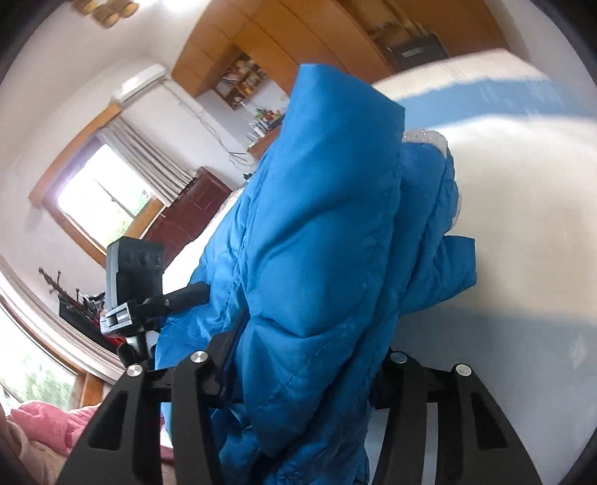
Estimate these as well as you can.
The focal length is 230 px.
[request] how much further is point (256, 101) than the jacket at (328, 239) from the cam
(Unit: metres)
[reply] 2.6 m.
